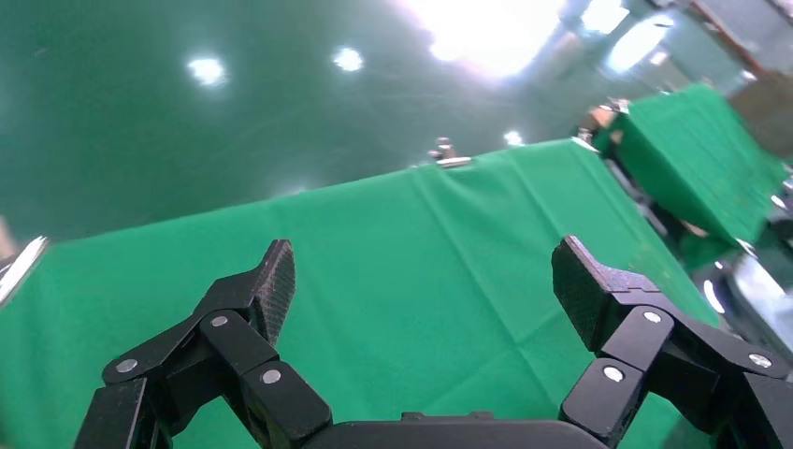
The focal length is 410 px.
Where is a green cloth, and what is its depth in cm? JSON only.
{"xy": [695, 159], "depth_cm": 167.0}
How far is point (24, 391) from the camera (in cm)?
35.4
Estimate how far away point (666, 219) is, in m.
1.62
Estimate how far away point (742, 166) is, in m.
1.95
